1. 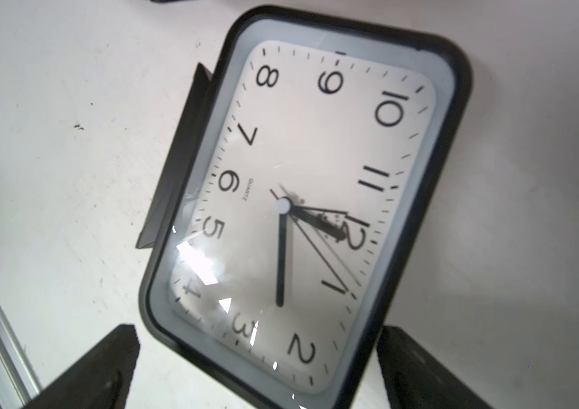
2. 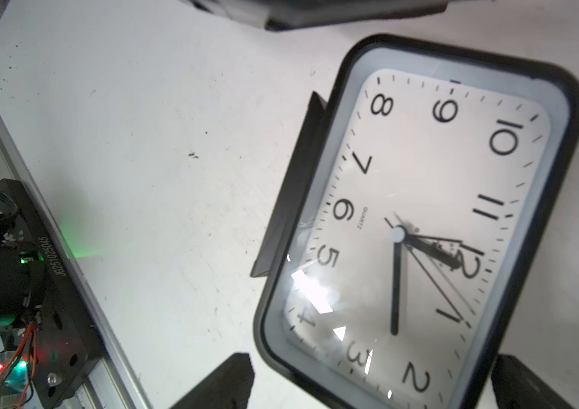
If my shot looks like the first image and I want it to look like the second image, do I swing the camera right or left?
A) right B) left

B

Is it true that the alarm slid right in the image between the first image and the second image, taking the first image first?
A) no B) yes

B

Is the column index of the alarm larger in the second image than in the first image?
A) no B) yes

B

